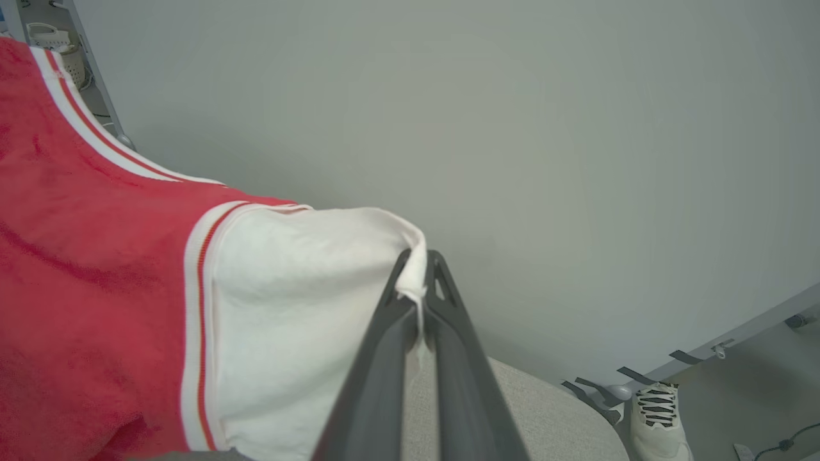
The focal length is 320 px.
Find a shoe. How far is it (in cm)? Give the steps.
Position in the image: (658, 436)
Endpoints: (631, 431), (679, 420)
Span in pixels = √((679 - 631)² + (431 - 420)²) = 49 px
Real span ≈ 10.2 cm
Depth = focal length · real span / span in pixels = 320 · 10.2 / 49 = 66.6 cm
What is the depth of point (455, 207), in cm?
47.2
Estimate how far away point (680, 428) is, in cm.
65.7
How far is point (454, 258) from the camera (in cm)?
53.5
